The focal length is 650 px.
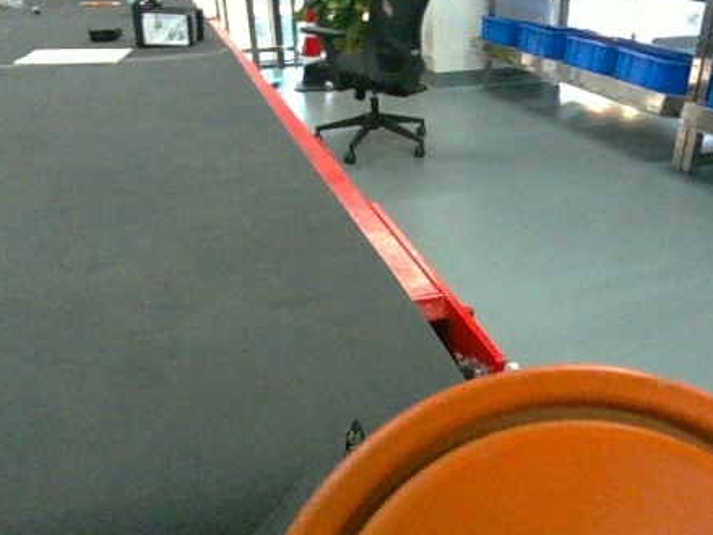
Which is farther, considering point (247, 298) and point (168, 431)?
point (247, 298)

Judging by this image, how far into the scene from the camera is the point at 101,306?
0.580 meters

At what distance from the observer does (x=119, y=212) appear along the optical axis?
763 mm

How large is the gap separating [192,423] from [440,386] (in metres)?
0.174

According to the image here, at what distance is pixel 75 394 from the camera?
0.473 metres

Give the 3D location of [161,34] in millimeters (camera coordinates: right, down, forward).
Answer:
(-466, -559, 1654)

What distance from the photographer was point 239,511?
0.399 metres

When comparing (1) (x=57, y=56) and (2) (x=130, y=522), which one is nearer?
(2) (x=130, y=522)

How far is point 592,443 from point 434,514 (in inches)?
0.79

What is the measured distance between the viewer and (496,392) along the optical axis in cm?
7.7

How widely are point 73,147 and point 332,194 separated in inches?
16.51

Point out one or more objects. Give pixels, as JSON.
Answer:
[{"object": "black office chair", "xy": [387, 20]}]

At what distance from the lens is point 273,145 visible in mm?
966

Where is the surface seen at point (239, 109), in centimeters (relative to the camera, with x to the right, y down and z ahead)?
(-19.5, -26.4, 113.9)

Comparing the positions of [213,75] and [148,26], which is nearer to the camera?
[213,75]

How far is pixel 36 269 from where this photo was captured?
2.119ft

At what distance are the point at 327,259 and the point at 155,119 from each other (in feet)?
1.914

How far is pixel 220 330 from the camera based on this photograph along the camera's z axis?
1.770 feet
